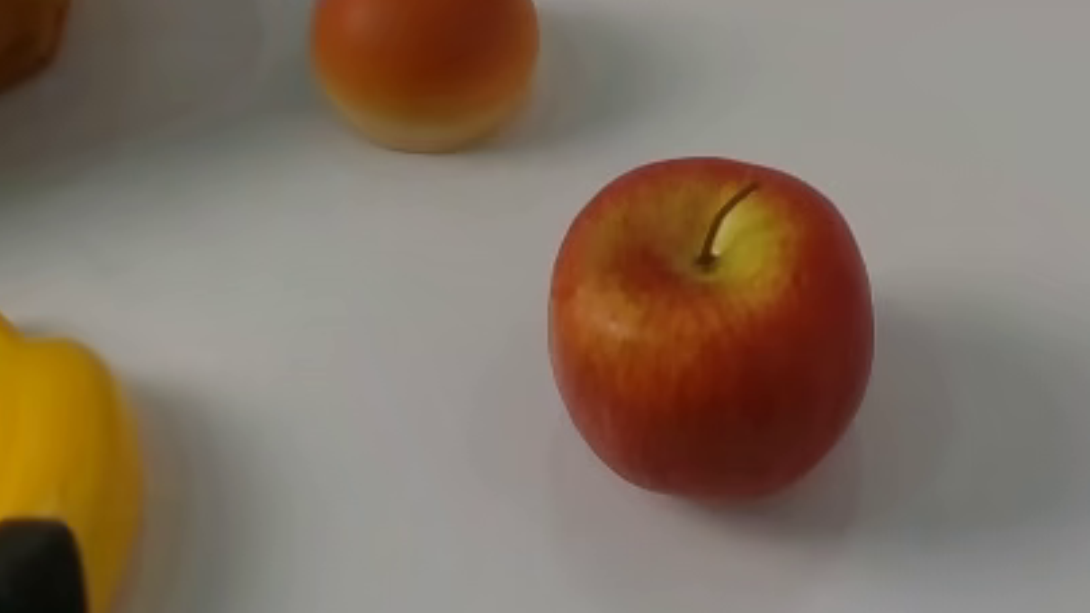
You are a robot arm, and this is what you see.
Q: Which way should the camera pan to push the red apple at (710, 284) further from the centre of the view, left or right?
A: left
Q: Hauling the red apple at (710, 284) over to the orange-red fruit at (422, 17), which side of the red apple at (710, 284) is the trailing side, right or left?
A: right
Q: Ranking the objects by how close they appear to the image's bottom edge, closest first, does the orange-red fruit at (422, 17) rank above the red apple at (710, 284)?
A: no
